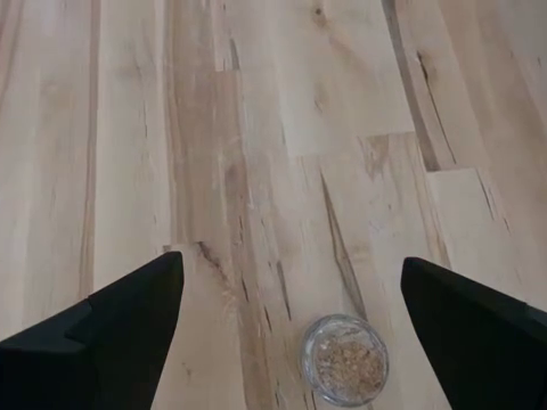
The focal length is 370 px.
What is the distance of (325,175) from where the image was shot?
0.250 metres

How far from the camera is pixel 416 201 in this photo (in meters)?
0.245

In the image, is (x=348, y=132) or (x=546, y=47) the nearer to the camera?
(x=348, y=132)

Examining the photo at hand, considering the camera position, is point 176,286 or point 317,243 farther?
point 317,243

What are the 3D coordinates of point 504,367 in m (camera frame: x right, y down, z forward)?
(0.043, 0.030, 0.070)

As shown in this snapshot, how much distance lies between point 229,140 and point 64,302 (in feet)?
0.488

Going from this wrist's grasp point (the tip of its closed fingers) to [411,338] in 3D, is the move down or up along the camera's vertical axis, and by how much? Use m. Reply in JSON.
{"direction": "down", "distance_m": 0.060}

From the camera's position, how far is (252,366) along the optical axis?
0.700 feet

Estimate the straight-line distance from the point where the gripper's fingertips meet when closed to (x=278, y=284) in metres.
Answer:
0.122

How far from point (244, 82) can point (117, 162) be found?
107 millimetres

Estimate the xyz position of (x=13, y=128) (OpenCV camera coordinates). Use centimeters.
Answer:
(-18.8, -5.6, 25.9)

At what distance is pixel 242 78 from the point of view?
272mm

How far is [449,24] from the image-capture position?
0.946ft

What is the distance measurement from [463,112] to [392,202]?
0.088 m

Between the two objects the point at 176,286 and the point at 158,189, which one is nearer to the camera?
the point at 176,286

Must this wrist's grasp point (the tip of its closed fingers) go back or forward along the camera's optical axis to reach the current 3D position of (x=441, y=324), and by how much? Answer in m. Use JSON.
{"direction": "back", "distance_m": 0.021}

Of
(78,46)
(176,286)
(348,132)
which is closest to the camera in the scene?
(176,286)

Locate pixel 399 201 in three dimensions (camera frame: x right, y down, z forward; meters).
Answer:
(0.082, -0.003, 0.245)

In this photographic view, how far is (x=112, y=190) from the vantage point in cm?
24.5

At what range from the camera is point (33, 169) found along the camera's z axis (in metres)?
0.249

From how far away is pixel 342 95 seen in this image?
26.9 centimetres

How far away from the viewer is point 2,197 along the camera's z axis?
24.3cm

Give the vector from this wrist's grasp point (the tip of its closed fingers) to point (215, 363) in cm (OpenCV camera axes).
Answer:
(-4.0, 7.4, 10.4)

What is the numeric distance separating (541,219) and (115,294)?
26.5cm

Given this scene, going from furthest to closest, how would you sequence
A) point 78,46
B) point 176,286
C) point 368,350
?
point 78,46 → point 368,350 → point 176,286

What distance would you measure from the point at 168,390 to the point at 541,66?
33.9 centimetres

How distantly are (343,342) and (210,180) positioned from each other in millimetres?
136
